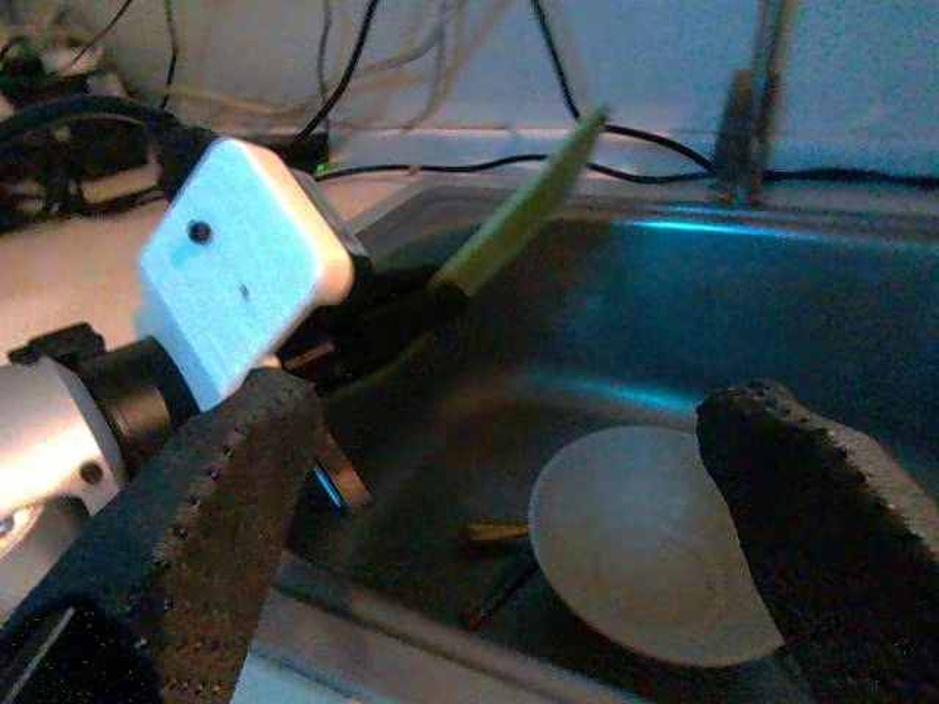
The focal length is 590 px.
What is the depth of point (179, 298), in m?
0.15
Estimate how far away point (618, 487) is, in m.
0.39
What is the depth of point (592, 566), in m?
0.36
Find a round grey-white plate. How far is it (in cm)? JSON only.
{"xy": [646, 550], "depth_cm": 36.9}
